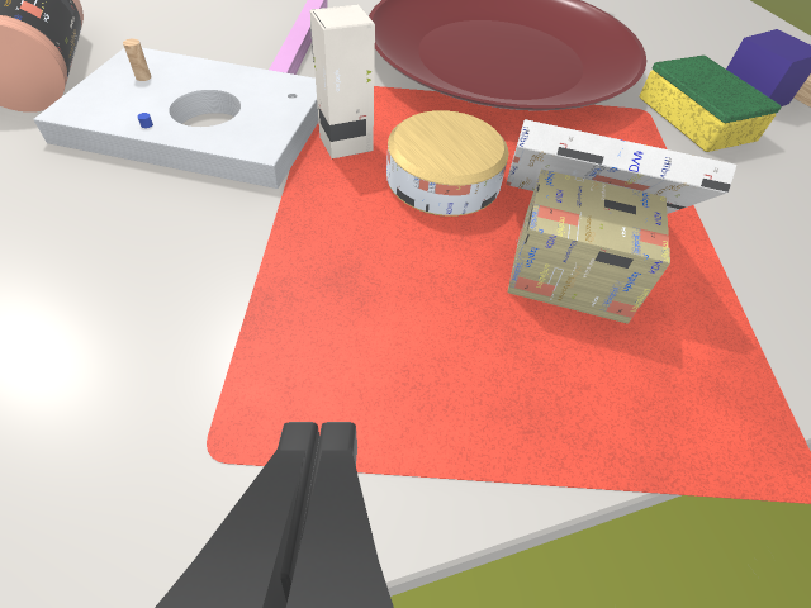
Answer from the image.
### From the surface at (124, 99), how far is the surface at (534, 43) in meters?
0.392 m

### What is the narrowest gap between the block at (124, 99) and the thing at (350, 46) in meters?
0.009 m

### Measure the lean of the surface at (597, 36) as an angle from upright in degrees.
67°

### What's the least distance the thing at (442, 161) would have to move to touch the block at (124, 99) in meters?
0.070 m

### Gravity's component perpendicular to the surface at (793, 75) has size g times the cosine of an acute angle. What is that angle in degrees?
90°

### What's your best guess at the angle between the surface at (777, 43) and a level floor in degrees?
0°

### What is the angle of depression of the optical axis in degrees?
51°

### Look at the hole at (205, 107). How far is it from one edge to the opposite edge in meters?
0.052 m

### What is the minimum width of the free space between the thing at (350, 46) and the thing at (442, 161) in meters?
0.021 m

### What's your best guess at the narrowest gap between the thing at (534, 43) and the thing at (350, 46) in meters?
0.058 m

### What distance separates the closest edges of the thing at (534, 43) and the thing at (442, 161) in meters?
0.034 m

